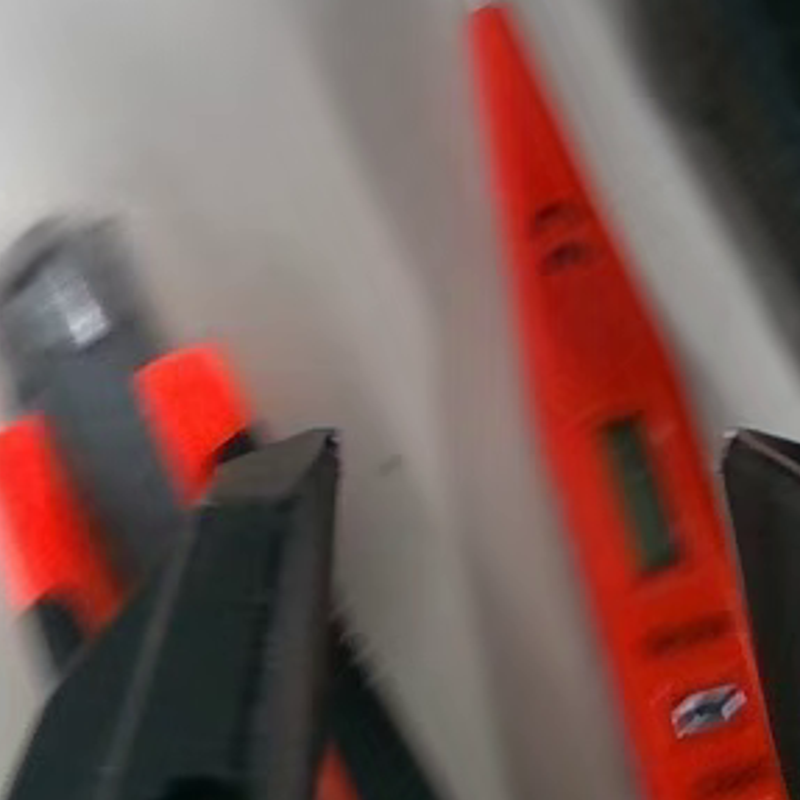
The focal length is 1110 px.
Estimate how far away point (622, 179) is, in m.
0.127
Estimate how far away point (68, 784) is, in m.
0.065
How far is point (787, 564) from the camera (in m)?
0.097
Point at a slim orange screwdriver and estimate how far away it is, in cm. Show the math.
Pixel: (611, 494)
Edges: (532, 416), (679, 373)
Size in the image = sqrt((679 - 532)^2 + (416 - 373)^2) = 153 px
Actual size: about 1.7 cm
Depth = focal length * actual size / size in the image = 1110 * 1.7 / 153 = 12.3 cm
